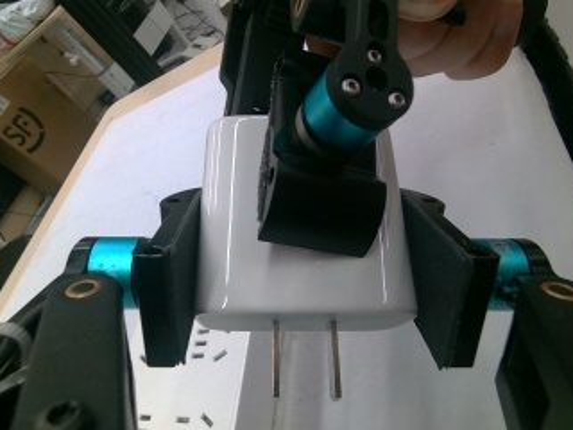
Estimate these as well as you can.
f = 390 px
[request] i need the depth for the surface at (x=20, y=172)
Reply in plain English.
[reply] About 290 centimeters.
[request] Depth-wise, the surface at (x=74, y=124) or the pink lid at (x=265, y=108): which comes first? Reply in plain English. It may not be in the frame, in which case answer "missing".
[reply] missing
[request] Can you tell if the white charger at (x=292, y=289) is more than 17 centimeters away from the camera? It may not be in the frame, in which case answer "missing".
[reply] No.
